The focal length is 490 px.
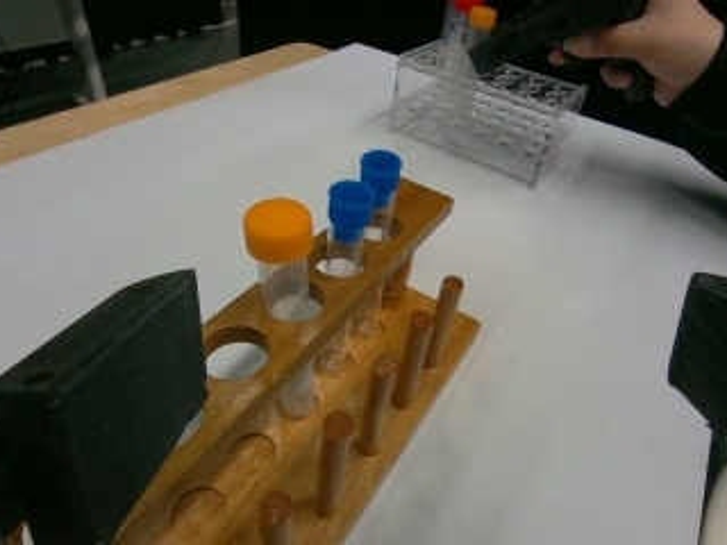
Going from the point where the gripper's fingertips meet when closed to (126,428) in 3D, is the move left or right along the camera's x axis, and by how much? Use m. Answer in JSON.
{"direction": "left", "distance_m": 0.049}

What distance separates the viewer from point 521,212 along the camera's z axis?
39.8 cm

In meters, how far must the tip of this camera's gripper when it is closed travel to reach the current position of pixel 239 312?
0.09

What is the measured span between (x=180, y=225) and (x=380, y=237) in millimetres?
191

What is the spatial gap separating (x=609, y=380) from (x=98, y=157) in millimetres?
409

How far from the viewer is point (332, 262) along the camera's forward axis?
191mm

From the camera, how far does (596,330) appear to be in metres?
0.30

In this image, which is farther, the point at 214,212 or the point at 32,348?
the point at 214,212

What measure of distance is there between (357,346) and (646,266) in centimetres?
23.8

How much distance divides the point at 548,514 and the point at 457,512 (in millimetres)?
41

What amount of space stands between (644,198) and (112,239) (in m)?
0.43

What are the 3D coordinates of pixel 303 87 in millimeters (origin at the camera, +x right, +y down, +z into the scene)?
(-66, -206, 553)

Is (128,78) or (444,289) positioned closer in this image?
(444,289)

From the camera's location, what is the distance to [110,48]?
2.19 metres

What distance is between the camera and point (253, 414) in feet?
0.51

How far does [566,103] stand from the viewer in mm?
396

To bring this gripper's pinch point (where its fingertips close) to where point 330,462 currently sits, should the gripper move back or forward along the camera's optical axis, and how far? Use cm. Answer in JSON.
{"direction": "forward", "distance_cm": 5.3}

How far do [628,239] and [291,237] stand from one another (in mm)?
328

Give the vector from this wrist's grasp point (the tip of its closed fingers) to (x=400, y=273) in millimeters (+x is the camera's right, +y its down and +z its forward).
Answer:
(4, -7, 152)

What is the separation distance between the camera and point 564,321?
307 millimetres

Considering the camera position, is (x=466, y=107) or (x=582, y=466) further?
(x=466, y=107)

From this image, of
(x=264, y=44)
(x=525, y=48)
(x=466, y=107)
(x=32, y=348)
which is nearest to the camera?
(x=32, y=348)

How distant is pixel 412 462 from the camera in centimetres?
22.9

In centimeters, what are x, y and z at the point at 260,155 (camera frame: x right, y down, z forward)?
(-8.9, -10.1, 43.3)

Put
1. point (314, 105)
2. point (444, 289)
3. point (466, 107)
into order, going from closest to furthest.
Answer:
1. point (444, 289)
2. point (466, 107)
3. point (314, 105)

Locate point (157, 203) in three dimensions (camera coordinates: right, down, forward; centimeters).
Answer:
(-14.9, -5.1, 36.7)

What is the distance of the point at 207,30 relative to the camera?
101.19 inches
